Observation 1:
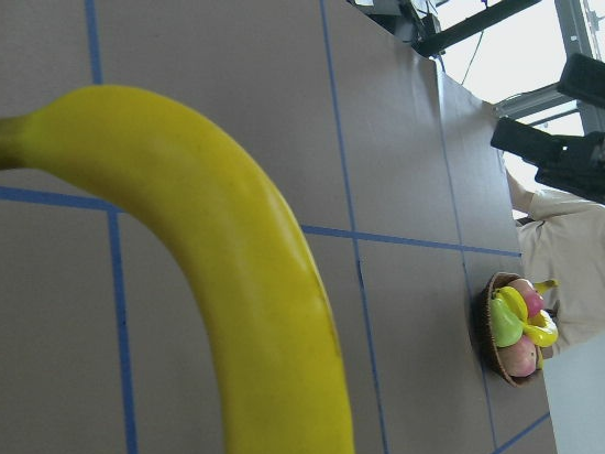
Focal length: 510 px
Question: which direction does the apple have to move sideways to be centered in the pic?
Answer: Left

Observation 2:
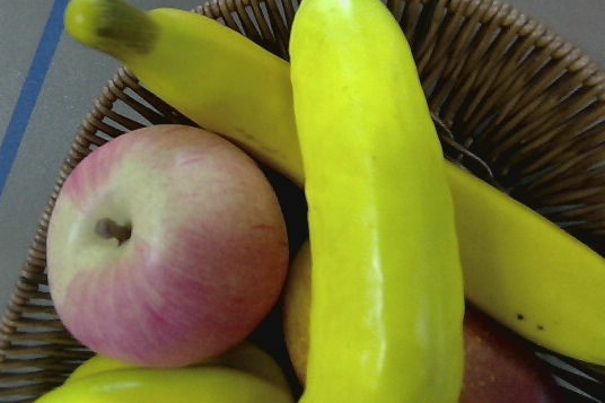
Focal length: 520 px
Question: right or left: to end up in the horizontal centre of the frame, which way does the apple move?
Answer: Right

